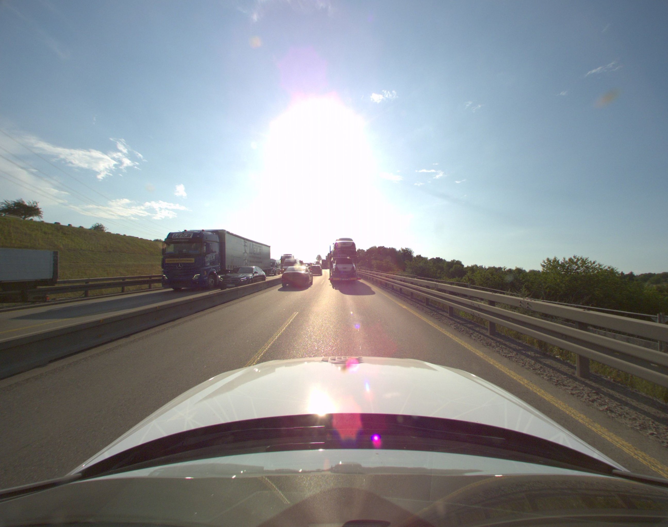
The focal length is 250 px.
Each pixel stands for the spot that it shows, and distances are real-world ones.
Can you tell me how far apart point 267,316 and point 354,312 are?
2660 mm

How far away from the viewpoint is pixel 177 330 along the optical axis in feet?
19.3

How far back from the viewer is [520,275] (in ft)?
106

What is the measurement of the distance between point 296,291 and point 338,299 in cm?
440

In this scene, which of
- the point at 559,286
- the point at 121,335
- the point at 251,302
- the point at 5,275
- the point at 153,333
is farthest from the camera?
the point at 559,286

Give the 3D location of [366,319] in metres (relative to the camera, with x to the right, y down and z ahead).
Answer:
(0.76, 1.57, 6.90)

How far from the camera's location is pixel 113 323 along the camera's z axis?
17.0 ft

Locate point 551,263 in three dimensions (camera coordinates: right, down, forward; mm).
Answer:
(30265, 144, 35518)

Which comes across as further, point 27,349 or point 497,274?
point 497,274

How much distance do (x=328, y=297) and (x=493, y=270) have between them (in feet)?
104

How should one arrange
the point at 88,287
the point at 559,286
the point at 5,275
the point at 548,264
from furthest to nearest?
1. the point at 548,264
2. the point at 559,286
3. the point at 88,287
4. the point at 5,275

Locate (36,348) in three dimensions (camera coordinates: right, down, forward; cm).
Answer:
(-465, 131, 386)

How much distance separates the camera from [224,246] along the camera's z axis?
1795 centimetres

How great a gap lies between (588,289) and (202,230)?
41.5 metres

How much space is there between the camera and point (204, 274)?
15.2 m

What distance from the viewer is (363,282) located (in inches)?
831

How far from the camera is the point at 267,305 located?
958cm

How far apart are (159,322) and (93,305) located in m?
6.25

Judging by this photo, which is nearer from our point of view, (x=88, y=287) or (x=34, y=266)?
(x=34, y=266)

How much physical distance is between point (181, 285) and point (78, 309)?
5759 millimetres

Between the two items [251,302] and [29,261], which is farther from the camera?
[251,302]

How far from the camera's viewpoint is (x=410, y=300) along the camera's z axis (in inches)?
412

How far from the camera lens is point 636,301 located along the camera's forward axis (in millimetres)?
27049
